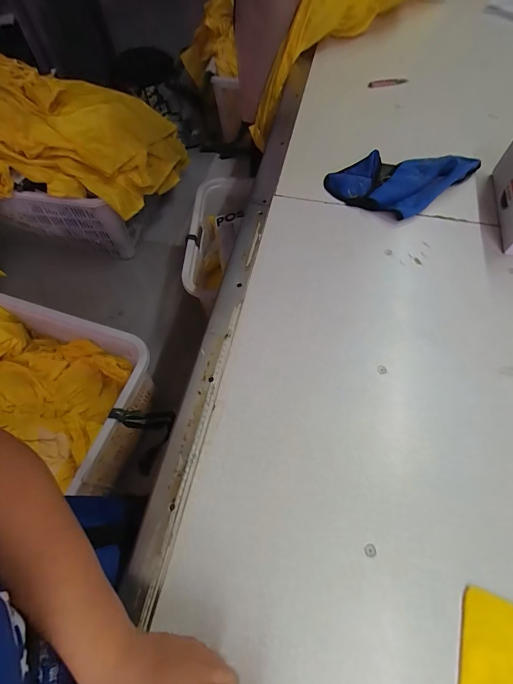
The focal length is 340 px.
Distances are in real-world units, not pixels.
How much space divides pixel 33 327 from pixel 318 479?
3.864 feet

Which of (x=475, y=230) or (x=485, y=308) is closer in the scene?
(x=485, y=308)

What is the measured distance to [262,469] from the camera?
0.476 m

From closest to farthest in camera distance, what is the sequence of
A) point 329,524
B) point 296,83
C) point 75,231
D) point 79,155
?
point 329,524 < point 296,83 < point 79,155 < point 75,231

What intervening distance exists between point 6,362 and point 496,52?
2028 millimetres

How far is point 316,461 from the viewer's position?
0.479 meters

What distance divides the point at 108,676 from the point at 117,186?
1.468 meters

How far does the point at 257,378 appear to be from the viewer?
534 mm

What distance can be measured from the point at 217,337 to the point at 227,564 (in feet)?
1.048

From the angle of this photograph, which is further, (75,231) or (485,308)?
(75,231)

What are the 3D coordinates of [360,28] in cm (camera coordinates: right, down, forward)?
(33.2, -100.4, 109.8)

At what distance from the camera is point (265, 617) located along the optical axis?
1.279 feet

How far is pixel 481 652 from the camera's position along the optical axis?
379mm

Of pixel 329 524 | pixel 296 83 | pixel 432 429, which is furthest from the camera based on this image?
pixel 296 83

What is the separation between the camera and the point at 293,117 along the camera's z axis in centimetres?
93.7

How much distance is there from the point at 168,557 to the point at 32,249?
5.597 ft

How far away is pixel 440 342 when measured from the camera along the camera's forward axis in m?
0.562

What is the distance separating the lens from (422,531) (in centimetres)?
42.9

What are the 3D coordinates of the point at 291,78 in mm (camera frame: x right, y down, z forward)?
(114, -871, 1133)

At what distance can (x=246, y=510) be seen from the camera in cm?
45.3

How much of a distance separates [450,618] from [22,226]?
192.4 cm

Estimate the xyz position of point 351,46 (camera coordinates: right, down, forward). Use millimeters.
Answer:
(296, -923, 1073)

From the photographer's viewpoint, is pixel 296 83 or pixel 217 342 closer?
pixel 217 342
